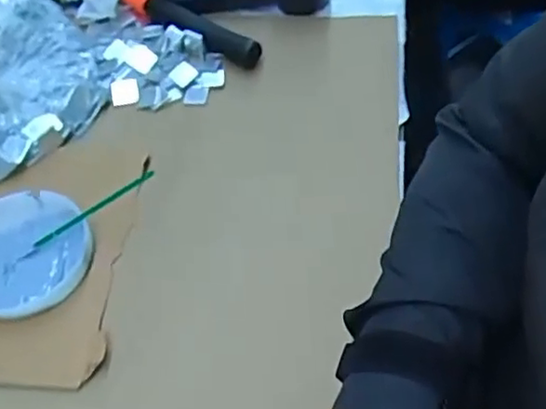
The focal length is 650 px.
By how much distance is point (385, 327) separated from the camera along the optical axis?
33.3 cm

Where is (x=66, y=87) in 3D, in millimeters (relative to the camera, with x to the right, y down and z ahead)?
(-179, -101, 578)

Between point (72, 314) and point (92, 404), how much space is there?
0.068 meters

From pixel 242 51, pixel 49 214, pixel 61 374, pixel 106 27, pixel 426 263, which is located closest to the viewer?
pixel 426 263

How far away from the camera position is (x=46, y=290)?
0.477m

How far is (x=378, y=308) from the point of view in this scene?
1.125ft

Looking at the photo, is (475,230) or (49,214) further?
(49,214)

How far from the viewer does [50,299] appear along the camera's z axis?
0.475 metres

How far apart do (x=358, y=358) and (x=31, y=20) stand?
1.606ft

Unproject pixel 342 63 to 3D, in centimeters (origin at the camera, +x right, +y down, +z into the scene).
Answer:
(6.8, -13.8, 63.4)

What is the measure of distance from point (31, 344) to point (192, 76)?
10.56 inches

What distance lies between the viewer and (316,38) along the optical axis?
2.070ft

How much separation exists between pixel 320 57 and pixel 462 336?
0.379 metres

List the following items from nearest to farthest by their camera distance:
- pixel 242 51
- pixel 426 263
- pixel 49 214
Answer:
pixel 426 263, pixel 49 214, pixel 242 51

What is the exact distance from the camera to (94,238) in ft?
1.615

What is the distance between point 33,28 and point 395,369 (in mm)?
489

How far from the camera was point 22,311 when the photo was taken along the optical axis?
467 millimetres

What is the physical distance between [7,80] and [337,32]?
11.87 inches

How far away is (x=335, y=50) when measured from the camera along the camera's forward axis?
63.2 cm

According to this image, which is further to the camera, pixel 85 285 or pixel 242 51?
pixel 242 51

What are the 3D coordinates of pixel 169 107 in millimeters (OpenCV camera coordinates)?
(-91, -87, 587)

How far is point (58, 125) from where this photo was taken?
0.564 meters
